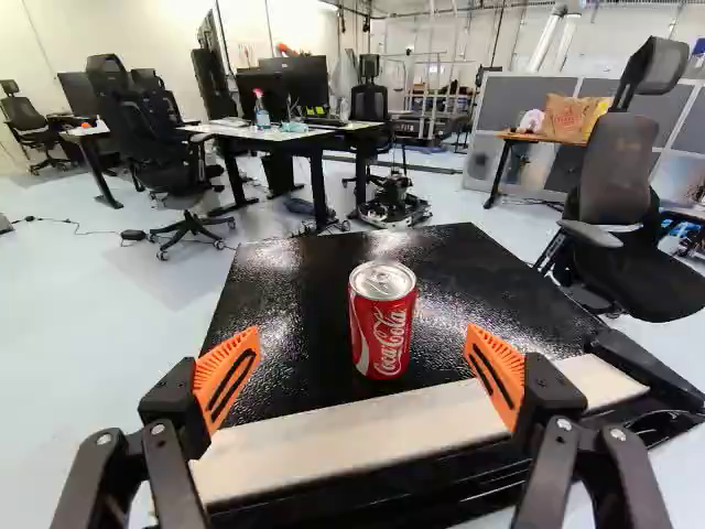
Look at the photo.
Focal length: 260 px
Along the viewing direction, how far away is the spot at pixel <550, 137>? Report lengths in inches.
Roughly 89.3 inches

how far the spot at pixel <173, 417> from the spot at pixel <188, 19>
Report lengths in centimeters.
Roughly 703.8 centimeters

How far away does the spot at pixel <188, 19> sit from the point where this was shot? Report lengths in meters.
Roughly 4.503 meters

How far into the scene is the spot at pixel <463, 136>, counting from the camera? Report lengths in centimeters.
Roughly 567.9 centimeters

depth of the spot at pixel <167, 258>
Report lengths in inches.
Roughly 77.1 inches

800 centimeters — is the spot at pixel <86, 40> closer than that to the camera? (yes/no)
Yes

